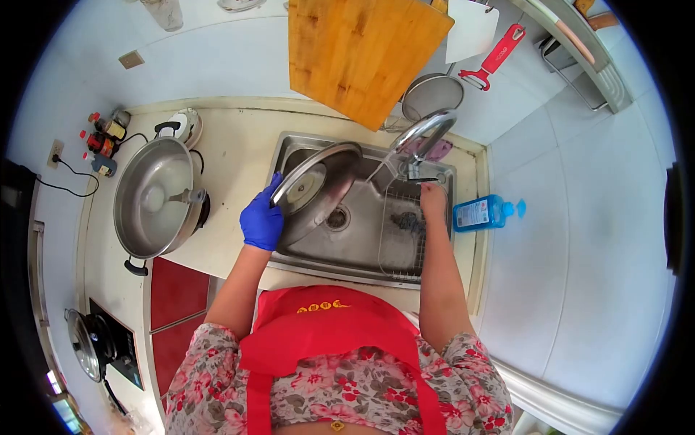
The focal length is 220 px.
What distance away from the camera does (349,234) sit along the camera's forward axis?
0.861 m

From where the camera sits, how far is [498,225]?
19.99 inches

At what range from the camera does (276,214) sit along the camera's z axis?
37.7 centimetres

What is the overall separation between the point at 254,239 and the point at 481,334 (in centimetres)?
69.4

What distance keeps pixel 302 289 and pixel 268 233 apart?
0.633 ft

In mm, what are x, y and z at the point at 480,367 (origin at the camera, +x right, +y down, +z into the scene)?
(169, 180, 188)

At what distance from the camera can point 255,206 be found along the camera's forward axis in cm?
36.8

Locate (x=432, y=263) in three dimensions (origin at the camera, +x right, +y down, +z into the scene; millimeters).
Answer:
(191, 91, 433)

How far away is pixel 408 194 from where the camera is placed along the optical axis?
2.477 ft

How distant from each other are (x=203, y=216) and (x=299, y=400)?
565 mm

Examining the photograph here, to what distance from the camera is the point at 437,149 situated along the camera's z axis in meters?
0.708

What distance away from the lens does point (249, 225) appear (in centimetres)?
36.8

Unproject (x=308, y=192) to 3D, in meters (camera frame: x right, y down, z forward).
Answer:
(-0.086, -0.071, 0.568)

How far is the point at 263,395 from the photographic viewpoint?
5.96 inches

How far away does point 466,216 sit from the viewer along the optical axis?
0.605 meters

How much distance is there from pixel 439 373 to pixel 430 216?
0.339 metres

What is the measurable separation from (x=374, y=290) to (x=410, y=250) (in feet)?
0.936

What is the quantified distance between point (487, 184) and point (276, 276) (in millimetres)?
752
